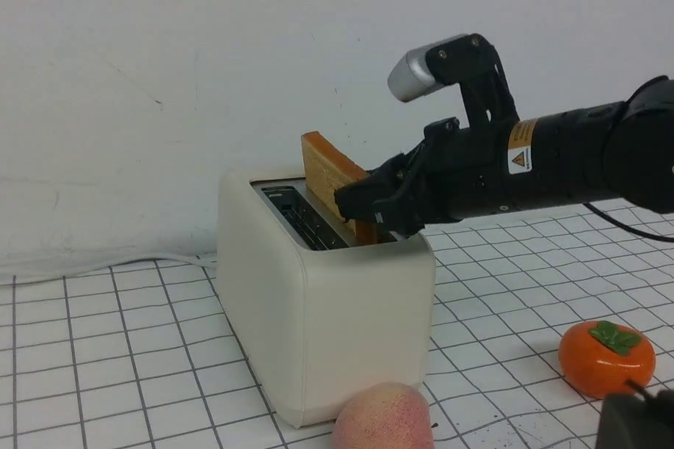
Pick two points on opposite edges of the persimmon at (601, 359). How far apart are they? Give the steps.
Physical span ≈ 8.6 cm
Endpoints: (559, 359), (655, 359)
Span in pixels = 655 - 559 = 96 px
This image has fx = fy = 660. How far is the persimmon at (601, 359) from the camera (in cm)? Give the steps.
Depth = focal length * physical span / span in pixels = 660 * 8.6 / 96 = 59.1 cm
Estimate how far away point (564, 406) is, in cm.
62.0
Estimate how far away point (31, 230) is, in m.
0.72
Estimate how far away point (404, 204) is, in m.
0.45
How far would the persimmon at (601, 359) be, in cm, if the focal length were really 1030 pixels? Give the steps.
Depth = focal length * physical span / span in pixels = 1030 * 8.6 / 96 = 92.3 cm
